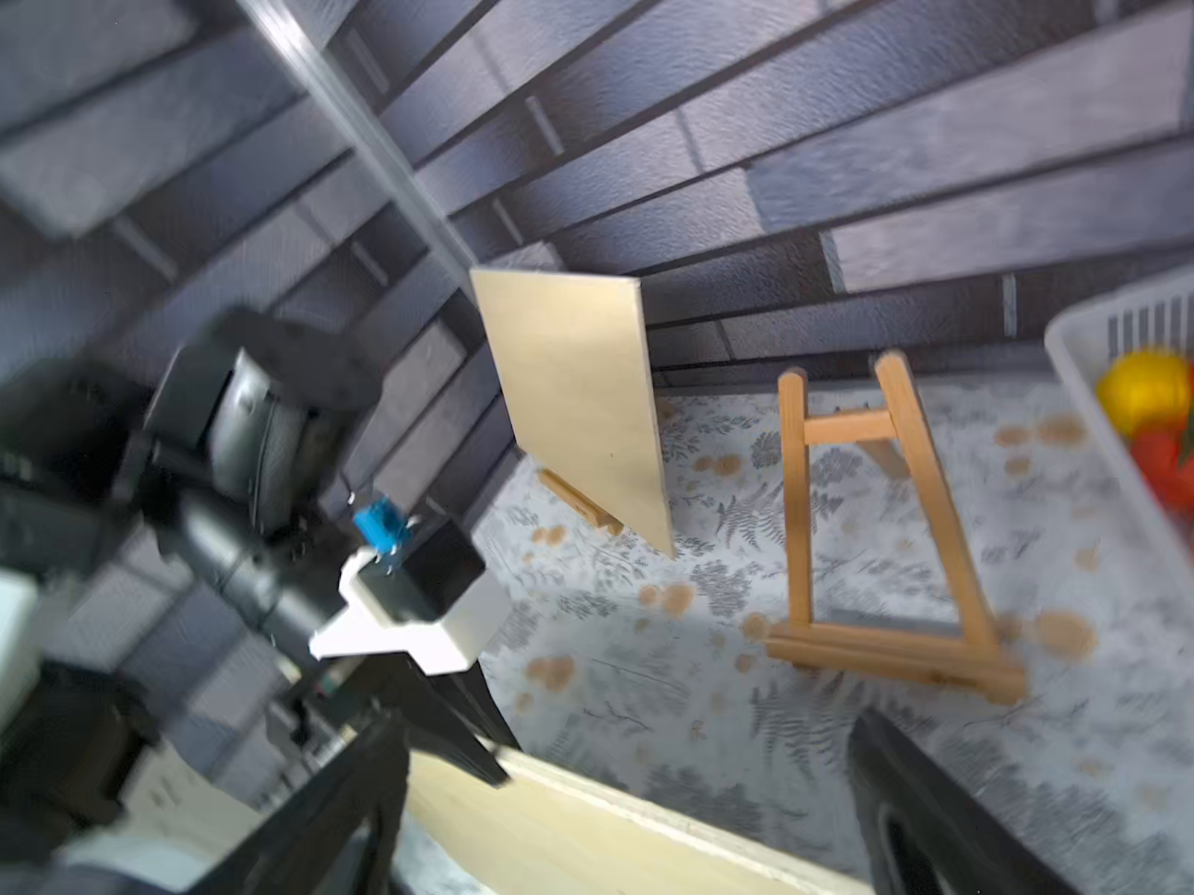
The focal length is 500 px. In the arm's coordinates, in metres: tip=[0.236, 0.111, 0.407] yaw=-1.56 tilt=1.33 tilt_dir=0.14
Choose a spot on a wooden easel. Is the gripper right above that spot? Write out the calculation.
Wooden easel: at (968, 660)
Where the gripper would land: (787, 865)
Offset right in the image ≈ 0.107 m
Offset up in the image ≈ 0.150 m
Image right, in the arm's axes = (cos(yaw), sin(yaw)) = (cos(-1.56), sin(-1.56)) = (0.011, -1.000)
Image up, in the arm's axes = (-sin(yaw), cos(yaw)) = (1.000, 0.011)
Move = offset right × image right + offset up × image up = 0.107 × (0.011, -1.000) + 0.150 × (1.000, 0.011) = (0.151, -0.105) m
New position = tip + move = (0.236, 0.111) + (0.151, -0.105) = (0.387, 0.006) m
Length of the move = √(0.151² + (-0.105)²) = 0.184 m
Lined up (within 0.02 m)? 0.184 ≥ 0.02, so no
